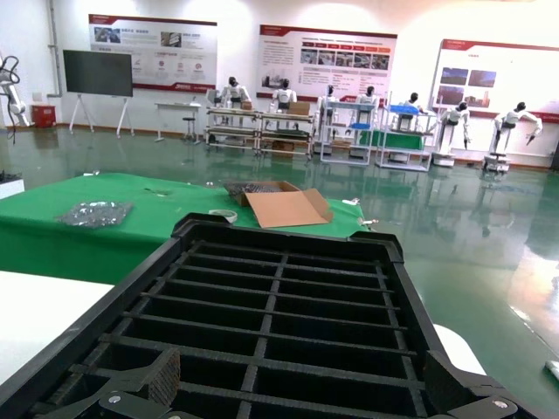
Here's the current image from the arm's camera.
The photo places pixel (241, 365) at a depth of 0.3 m.
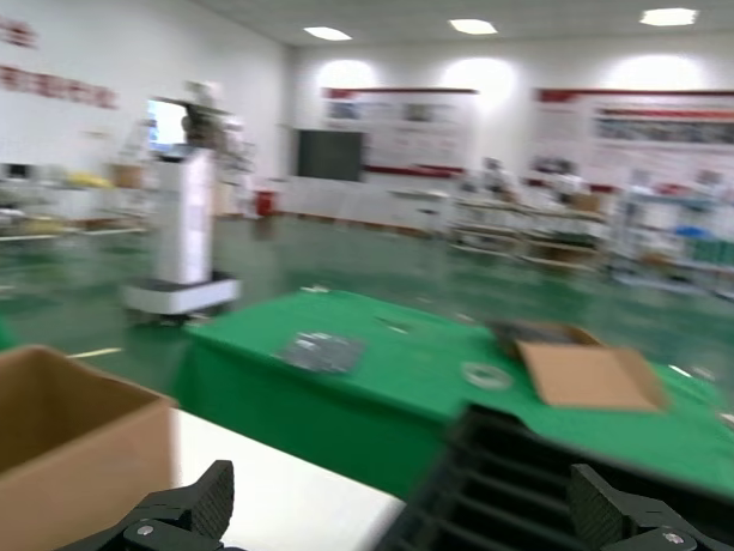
The photo places pixel (424, 417) at a depth of 0.9 m.
